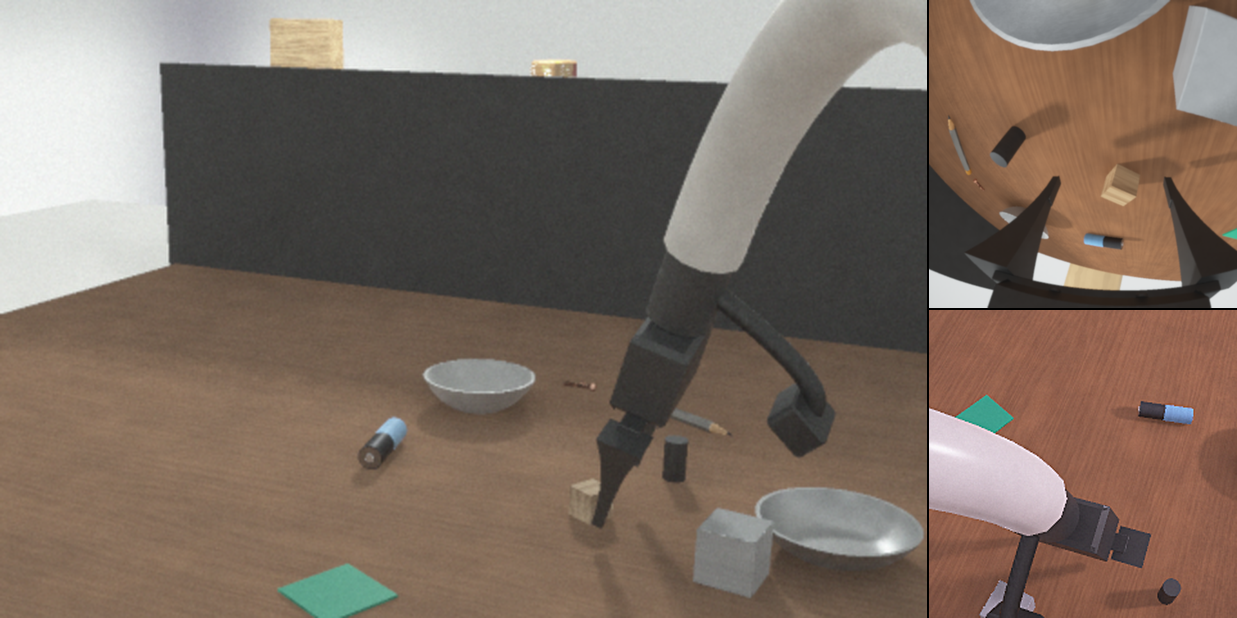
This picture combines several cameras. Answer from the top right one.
Q1. Give me the depth of the bolt at (976,181).
A: 65.3cm
B: 267.7cm
C: 32.3cm
D: 132.2cm
A1. C

Q2. Need to know how much deeper the block at (1121,185) is than the cube at (1230,69).
A: 5.9cm
B: 10.2cm
C: 17.6cm
A2. B

Q3. Calculate the distance from the cylinder at (1008,146) to the block at (1121,185).
A: 5.6cm
B: 10.0cm
C: 17.8cm
D: 31.8cm
A3. B

Q4. Seen from the camera, which is farther off, the battery at (1103,241) or the pencil at (959,146)?
A: the battery
B: the pencil
A4. A

Q5. Which is nearer to us in this shot, the cylinder at (1008,146) or the spot at (1091,239)?
A: the cylinder at (1008,146)
B: the spot at (1091,239)
A5. A

